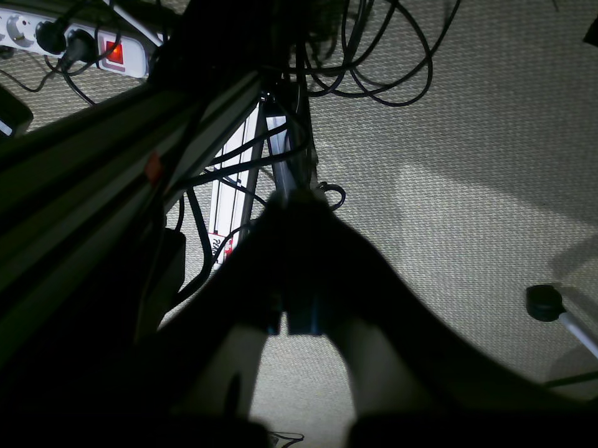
Give me the depth of the spot at x=572, y=342. Report lengths in centimeters. Just the number. 74.0
Identify the one closer to the camera: the spot at x=592, y=235 or the spot at x=502, y=298. spot at x=592, y=235
Using depth, how far is the spot at x=555, y=119 from the spot at x=592, y=235? Report lengths in centimeters. Just the number. 24.2
